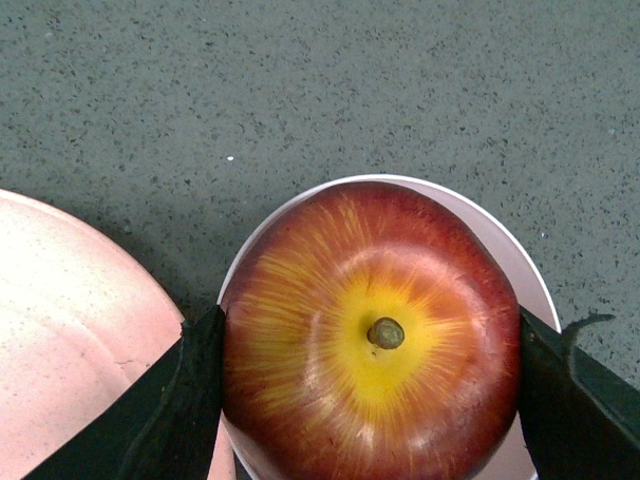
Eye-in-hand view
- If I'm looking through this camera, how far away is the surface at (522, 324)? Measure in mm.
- Approximately 91 millimetres.
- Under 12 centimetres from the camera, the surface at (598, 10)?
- No
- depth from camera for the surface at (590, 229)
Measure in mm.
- 219 millimetres from the camera.
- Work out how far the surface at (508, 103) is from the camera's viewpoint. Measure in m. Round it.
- It's 0.24 metres away.
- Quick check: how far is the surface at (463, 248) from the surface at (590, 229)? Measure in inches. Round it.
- About 7 inches.
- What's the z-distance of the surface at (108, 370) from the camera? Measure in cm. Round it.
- About 15 centimetres from the camera.
